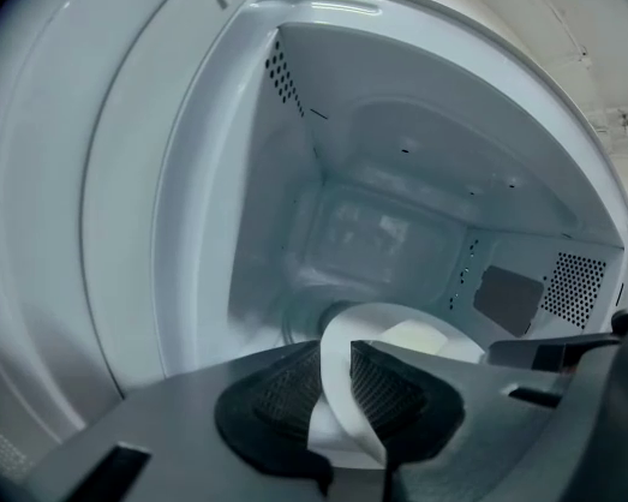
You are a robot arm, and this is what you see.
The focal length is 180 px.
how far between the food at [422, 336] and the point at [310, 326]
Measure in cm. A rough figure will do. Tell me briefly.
Straight line: 11 centimeters.

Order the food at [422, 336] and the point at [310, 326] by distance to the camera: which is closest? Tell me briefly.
Closer: the food at [422, 336]

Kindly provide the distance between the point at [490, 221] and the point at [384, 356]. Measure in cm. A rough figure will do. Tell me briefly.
Approximately 27 centimeters.

